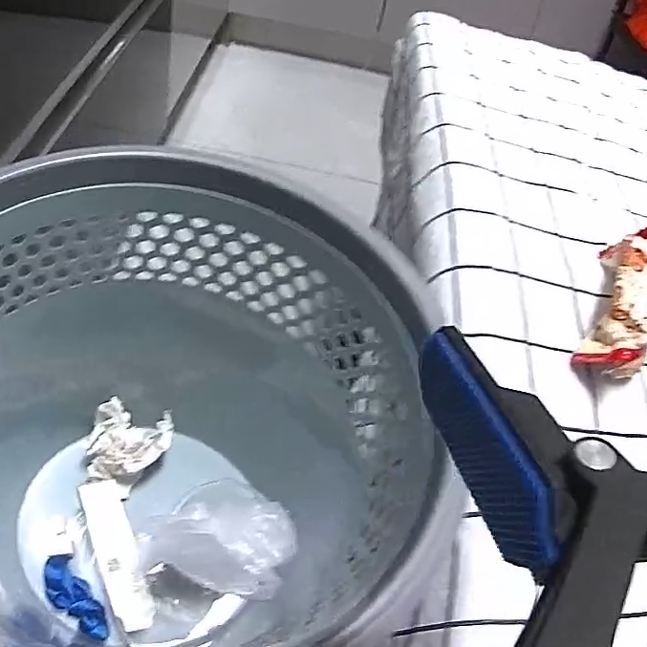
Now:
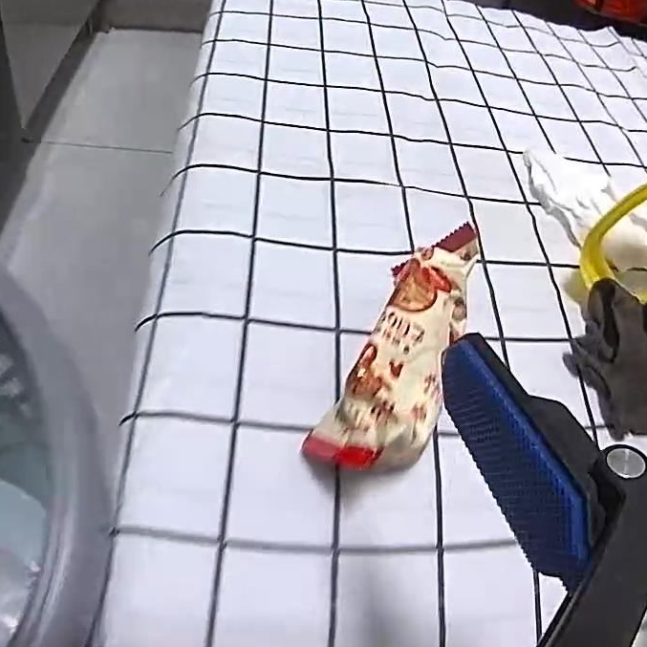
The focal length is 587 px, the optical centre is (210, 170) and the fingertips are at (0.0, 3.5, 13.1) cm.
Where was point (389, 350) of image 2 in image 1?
[627, 293]
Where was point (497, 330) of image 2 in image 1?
out of view
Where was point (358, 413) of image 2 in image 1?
[616, 331]
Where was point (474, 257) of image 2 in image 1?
out of view
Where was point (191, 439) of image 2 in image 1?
[502, 351]
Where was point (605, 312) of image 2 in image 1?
out of view
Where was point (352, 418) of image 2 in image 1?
[610, 335]
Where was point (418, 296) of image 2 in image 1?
[635, 263]
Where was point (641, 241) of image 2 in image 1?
out of view
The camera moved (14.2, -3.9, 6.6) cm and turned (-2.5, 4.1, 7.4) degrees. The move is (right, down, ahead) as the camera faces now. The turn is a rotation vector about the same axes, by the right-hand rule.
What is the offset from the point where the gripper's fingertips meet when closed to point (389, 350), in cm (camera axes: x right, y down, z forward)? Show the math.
Same point in image 1: (627, 293)
Lens distortion: too large to triangulate
Estimated depth ≈ 19.5 cm
Right of the camera ≈ 6.4 cm
Down from the camera ≈ 6.4 cm
Offset = (right, down, depth) - fingertips = (6.4, 6.4, 19.5) - (0.0, 3.5, 13.1) = (6.4, 2.9, 6.4) cm
Between the fingers? no
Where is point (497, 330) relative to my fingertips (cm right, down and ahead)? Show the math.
Same point in image 1: out of view, so can't triangulate
Estimated depth ≈ 24.0 cm
Right of the camera ≈ 13.2 cm
Down from the camera ≈ 7.3 cm
Offset = (right, down, depth) - fingertips = (13.2, 7.3, 24.0) - (0.0, 3.5, 13.1) = (13.2, 3.8, 10.9) cm
Between the fingers? no
